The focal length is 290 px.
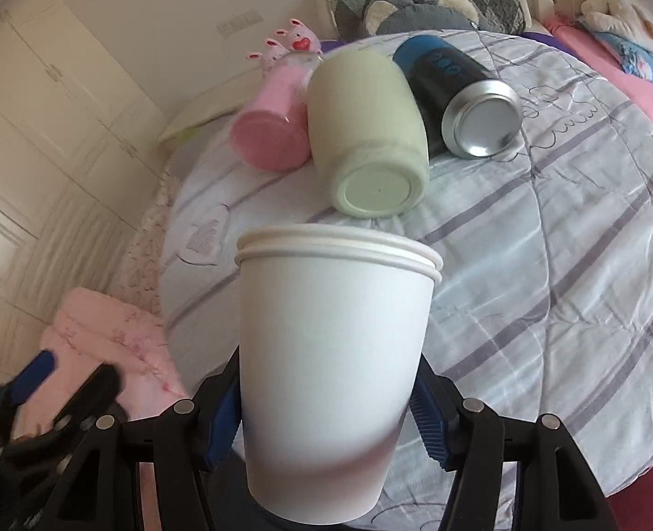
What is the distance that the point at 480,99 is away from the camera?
0.425ft

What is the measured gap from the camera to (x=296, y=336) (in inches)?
2.97

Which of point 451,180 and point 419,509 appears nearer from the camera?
point 419,509

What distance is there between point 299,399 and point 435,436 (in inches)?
1.70

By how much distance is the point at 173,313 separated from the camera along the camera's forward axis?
208 millimetres

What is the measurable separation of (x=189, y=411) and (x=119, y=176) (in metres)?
1.951

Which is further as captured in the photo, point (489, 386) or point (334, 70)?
point (334, 70)

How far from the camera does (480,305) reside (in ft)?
0.411

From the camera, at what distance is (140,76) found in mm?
1291

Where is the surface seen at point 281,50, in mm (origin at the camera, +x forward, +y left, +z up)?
(610, 120, 582)

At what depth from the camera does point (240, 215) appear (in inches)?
8.82

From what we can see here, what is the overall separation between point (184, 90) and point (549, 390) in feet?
6.681

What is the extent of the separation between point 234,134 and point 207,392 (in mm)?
192

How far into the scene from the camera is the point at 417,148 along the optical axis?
135 millimetres

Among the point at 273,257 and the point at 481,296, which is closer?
the point at 273,257

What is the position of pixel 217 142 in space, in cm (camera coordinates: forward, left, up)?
(32.4, 13.8, 15.8)

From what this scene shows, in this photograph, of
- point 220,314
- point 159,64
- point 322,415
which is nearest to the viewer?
point 322,415

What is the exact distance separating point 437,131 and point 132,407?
0.658 meters

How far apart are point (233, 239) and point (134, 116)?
1.967 meters

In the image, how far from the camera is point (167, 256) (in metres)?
0.245

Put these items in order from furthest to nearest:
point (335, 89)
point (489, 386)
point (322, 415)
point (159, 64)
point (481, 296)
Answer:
point (159, 64) > point (335, 89) > point (481, 296) > point (489, 386) > point (322, 415)

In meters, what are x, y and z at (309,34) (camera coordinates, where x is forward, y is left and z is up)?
(0.697, 0.053, 0.741)

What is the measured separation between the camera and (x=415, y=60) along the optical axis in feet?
0.539
